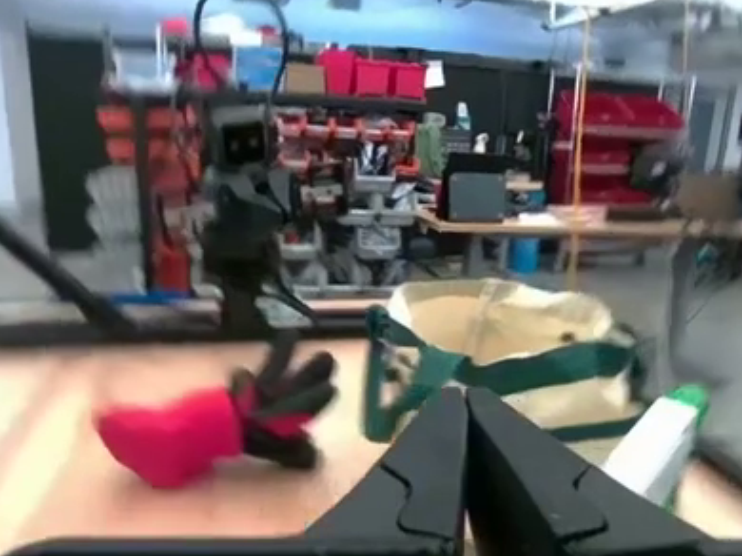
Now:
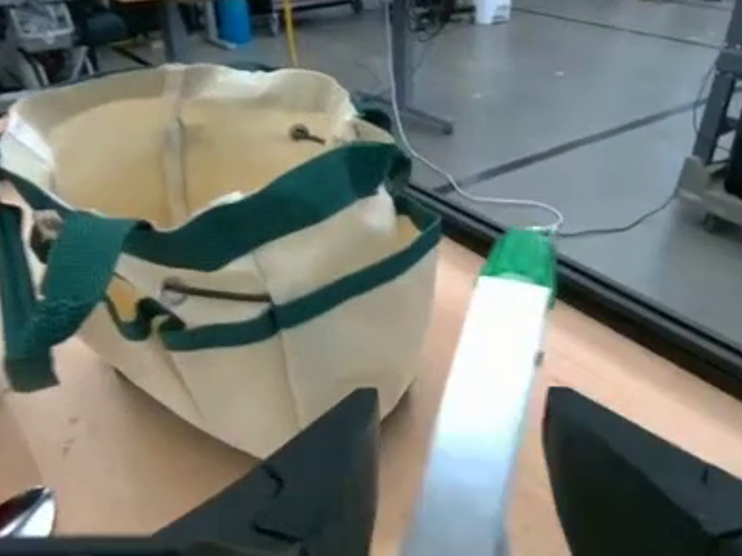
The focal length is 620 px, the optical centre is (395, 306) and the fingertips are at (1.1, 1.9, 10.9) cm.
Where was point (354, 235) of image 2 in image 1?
[592, 399]
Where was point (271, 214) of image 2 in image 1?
[541, 370]
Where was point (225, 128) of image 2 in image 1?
[515, 325]
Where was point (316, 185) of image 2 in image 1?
[572, 359]
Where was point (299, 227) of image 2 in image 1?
[557, 383]
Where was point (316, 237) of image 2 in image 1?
[566, 392]
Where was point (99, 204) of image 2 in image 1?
[442, 344]
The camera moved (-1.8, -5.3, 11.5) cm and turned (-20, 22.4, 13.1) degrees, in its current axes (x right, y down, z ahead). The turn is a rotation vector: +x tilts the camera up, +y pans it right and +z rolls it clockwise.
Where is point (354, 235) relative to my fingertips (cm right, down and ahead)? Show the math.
In image 1: (592, 399)
Lens distortion: small
Corrected for the turn = (592, 399) rotated by (20, -22.4, -13.1) degrees = (334, 162)
Shift in y = 162 - 235 = -73 px
Pixels from centre = 162 - 306 = -144 px
Depth = (focal length * move down - pixels from centre * move ahead) / shift = (620 * (-5.3) - (-144) * 11.5) / (-73) = (-3286 - (-1656)) / (-73) = -1630 / (-73) = 22.3 cm
Right of the camera = (x - centre x) * depth / focal length = (354 - 395) * 22.3 / 620 = -1.5 cm
Down from the camera = (y - centre y) * depth / focal length = (235 - 306) * 22.3 / 620 = -2.6 cm
Offset = (right, down, depth) - fingertips = (-1.5, -2.6, 22.3) - (1.1, 1.9, 10.9) = (-2.6, -4.5, 11.4) cm
Between the fingers? no
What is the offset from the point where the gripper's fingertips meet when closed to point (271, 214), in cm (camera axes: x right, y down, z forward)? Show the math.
In image 1: (541, 370)
Lens distortion: small
Corrected for the turn = (541, 370) rotated by (20, -22.4, -13.1) degrees = (281, 143)
Shift in y = 143 - 214 = -71 px
Pixels from centre = 143 - 306 = -163 px
Depth = (focal length * move down - pixels from centre * move ahead) / shift = (620 * (-5.3) - (-163) * 11.5) / (-71) = (-3286 - (-1874.5)) / (-71) = -1411.5 / (-71) = 19.9 cm
Right of the camera = (x - centre x) * depth / focal length = (271 - 395) * 19.9 / 620 = -4.0 cm
Down from the camera = (y - centre y) * depth / focal length = (214 - 306) * 19.9 / 620 = -3.0 cm
Offset = (right, down, depth) - fingertips = (-4.0, -3.0, 19.9) - (1.1, 1.9, 10.9) = (-5.1, -4.9, 9.0) cm
Between the fingers? no
